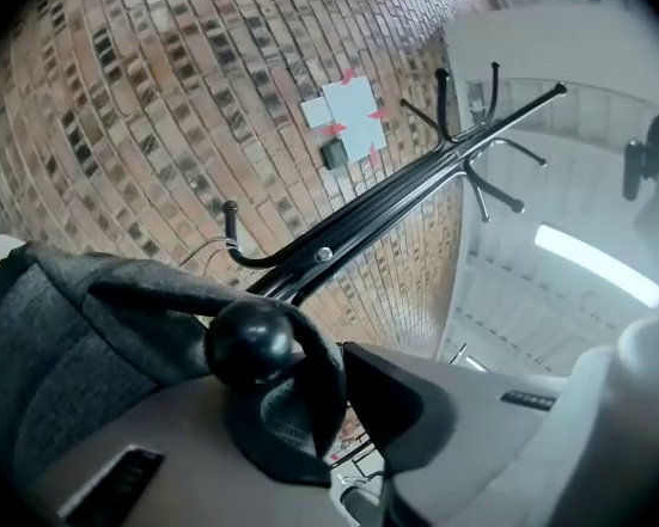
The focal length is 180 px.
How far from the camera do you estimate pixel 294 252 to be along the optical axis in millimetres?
171

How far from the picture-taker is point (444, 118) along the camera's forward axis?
19.1 centimetres

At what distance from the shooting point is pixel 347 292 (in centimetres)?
95.7

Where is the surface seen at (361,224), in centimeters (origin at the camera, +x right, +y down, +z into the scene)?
(3.4, -4.2, 18.6)

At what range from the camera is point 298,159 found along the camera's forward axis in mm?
542

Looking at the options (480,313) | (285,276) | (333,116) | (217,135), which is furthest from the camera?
(480,313)

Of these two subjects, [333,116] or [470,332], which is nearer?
[333,116]

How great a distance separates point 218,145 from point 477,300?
10.571 feet

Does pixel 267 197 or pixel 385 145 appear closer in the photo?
pixel 267 197

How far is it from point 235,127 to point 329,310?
0.879 m

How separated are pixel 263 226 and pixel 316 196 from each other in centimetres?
21.8

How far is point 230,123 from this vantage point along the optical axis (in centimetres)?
39.4

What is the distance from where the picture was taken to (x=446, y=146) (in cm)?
22.5

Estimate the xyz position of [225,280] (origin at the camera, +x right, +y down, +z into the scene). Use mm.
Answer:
(-371, 61, 595)

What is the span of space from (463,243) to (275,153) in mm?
1888

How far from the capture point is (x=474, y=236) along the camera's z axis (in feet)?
5.778

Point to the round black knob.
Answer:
[248, 341]

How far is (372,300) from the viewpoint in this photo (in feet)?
3.670
